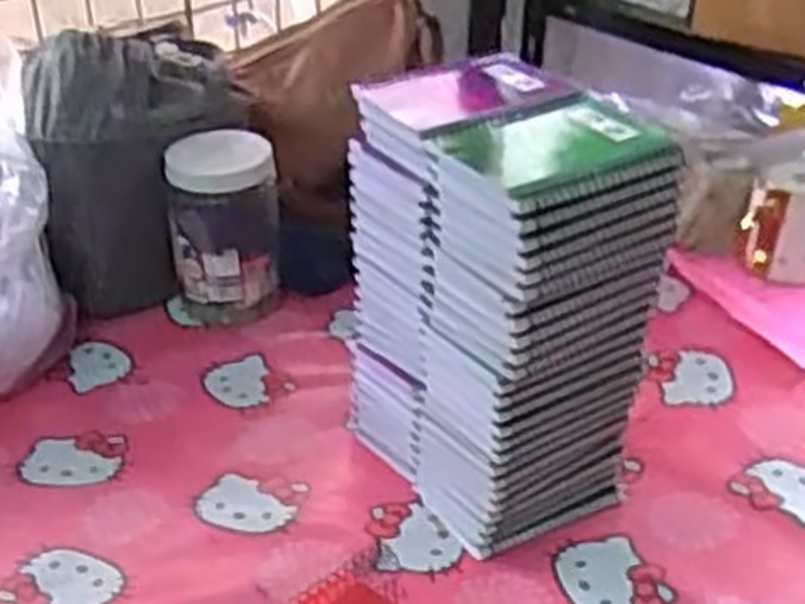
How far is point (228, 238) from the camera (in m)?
1.043
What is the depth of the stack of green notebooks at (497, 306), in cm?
82.5
